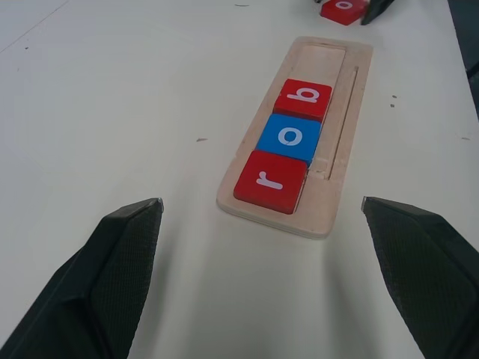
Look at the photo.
* **estimated width of the blue block (m):** 0.032
* **the blue block at pixel (288,136) / the red square tile at pixel (270,182) distance (m):** 0.035
* **width of the red square tile at pixel (270,182) in scene (m):** 0.031
* **estimated depth of the red square tile at pixel (270,182) (m):** 0.152
